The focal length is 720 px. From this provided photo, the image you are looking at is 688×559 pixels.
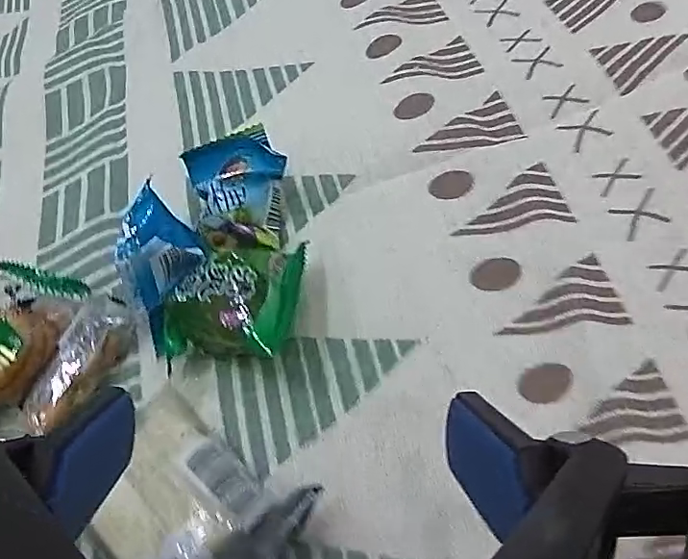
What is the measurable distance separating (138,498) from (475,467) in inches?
5.03

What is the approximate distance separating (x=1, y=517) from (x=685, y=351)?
20.7cm

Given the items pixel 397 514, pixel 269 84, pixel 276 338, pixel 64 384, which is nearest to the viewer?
pixel 397 514

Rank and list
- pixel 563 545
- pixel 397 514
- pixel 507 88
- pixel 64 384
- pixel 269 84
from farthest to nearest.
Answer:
pixel 269 84
pixel 507 88
pixel 64 384
pixel 397 514
pixel 563 545

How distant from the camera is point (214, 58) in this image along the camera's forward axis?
370mm

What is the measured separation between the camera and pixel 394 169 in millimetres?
293

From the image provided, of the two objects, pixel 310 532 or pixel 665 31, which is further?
pixel 665 31

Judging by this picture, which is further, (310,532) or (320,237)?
(320,237)

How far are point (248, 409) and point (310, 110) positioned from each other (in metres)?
0.148

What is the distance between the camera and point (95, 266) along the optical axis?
1.001 feet

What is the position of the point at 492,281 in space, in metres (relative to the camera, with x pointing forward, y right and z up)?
(0.252, 0.053, -0.001)

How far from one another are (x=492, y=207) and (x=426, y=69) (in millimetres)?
88

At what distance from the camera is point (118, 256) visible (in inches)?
10.45

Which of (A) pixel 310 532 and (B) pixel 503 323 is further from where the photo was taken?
(B) pixel 503 323

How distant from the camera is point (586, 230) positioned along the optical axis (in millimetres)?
253

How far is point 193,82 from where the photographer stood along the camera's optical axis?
1.189ft

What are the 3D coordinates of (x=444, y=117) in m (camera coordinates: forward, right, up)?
(0.301, 0.044, 0.069)

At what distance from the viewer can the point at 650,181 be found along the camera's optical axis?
10.06 inches

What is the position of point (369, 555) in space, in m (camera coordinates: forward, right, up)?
(0.205, 0.009, -0.083)

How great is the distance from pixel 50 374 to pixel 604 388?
198 mm

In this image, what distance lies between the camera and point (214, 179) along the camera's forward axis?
0.277 meters

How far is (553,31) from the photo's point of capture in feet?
1.027

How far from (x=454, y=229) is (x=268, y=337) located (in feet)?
0.277
